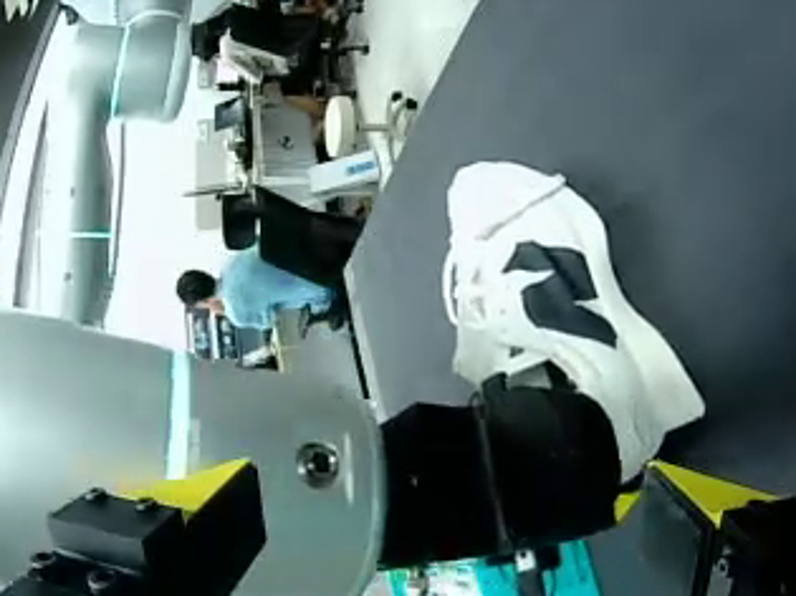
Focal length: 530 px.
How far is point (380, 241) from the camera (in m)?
1.059
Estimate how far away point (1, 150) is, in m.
2.580
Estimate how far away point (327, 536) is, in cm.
15.7
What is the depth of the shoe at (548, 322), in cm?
37.8
